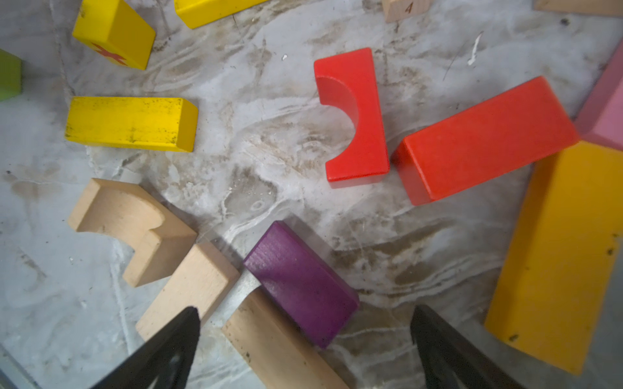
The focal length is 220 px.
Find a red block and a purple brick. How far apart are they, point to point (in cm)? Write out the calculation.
Red block: pixel (518, 127), depth: about 8.8 cm
Purple brick: pixel (303, 285), depth: about 11.2 cm
Gap across the image: about 11.1 cm
Depth gap = 11.2 - 8.8 = 2.4 cm
Straight-line distance = sqrt(gap across the image^2 + depth gap^2) = sqrt(11.1^2 + 2.4^2) = 11.4 cm
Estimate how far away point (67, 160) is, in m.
0.168
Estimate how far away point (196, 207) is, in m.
0.143
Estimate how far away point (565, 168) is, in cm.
9.5
